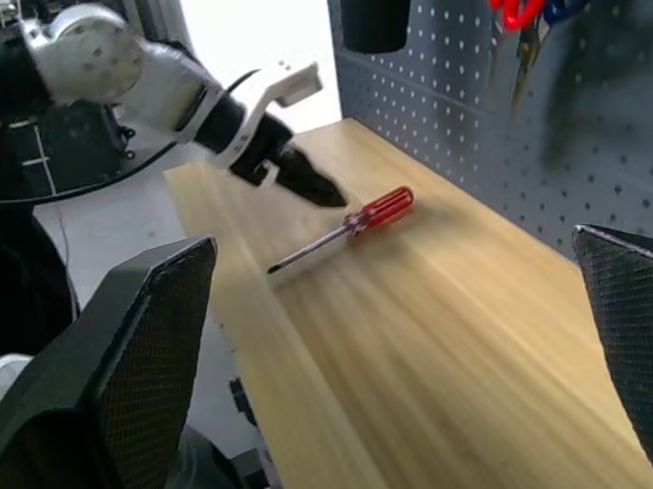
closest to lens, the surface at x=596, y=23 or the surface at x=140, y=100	surface at x=596, y=23
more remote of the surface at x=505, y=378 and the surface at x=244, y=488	surface at x=244, y=488
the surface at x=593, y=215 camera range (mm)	399
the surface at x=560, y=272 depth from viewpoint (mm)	431
